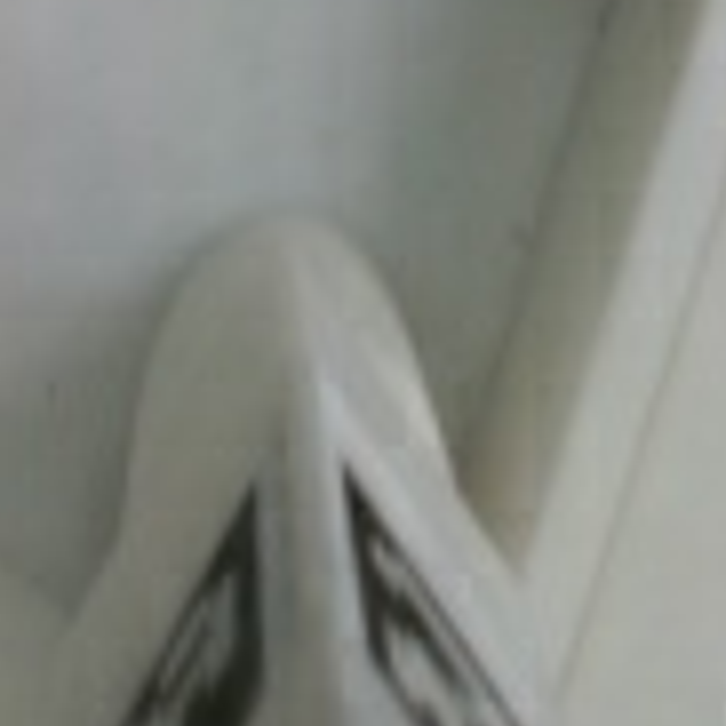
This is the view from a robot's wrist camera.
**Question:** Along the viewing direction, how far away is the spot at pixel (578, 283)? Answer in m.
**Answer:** 0.126

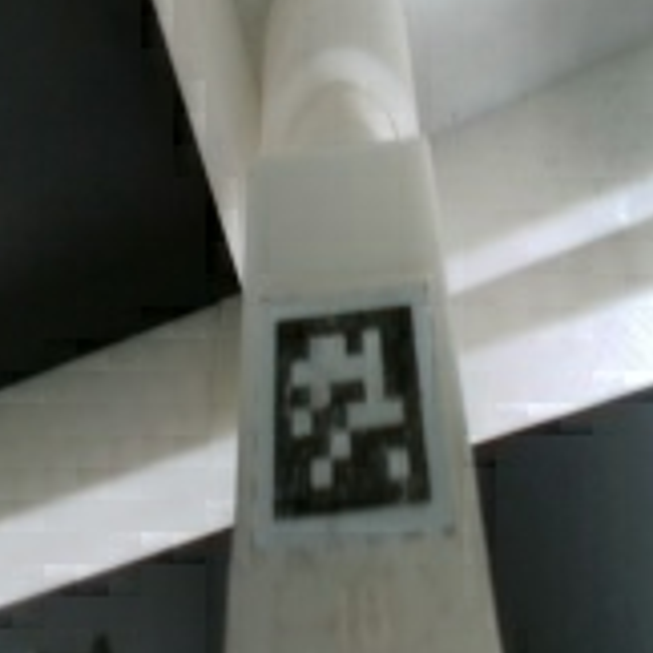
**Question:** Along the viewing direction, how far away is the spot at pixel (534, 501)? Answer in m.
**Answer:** 0.224

